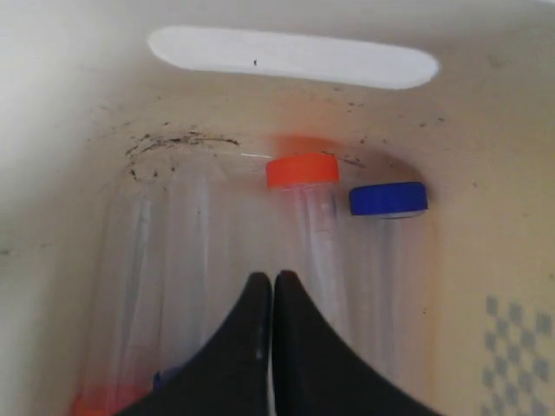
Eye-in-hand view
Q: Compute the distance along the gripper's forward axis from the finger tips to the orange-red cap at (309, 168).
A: 3.3 inches.
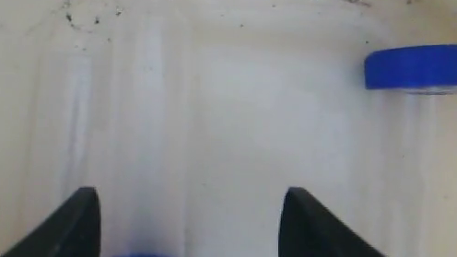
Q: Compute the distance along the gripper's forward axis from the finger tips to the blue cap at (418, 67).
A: 1.9 inches.
